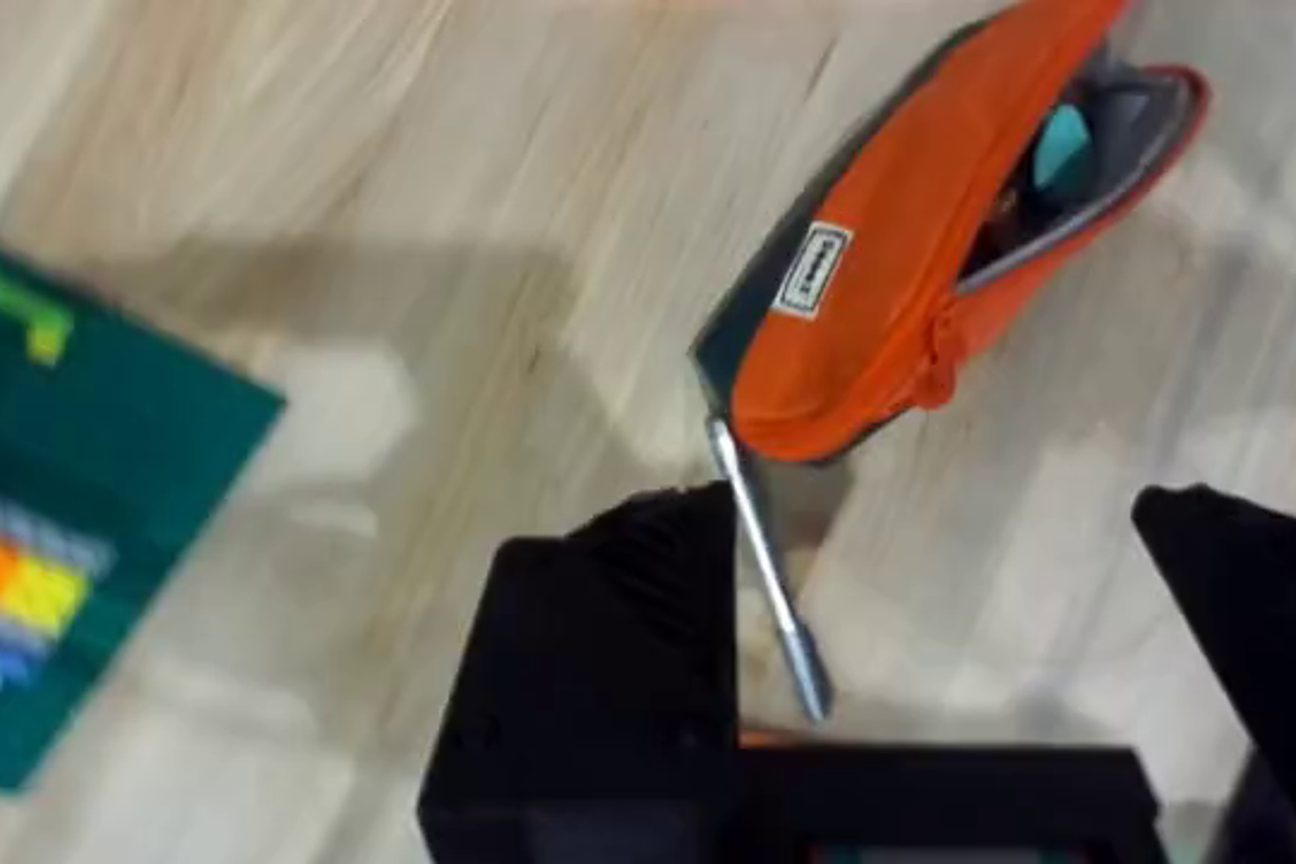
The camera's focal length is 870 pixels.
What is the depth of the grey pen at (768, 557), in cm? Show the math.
True size ~ 14.0 cm
Edge pixels: (719, 418), (825, 719)
Size in pixels = sqrt((825 - 719)**2 + (719 - 418)**2) = 319 px
Distance = focal length * true size / size in pixels = 870 * 14.0 / 319 = 38.2 cm
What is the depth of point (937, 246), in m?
0.288
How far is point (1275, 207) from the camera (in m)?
0.458
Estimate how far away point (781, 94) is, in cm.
36.6
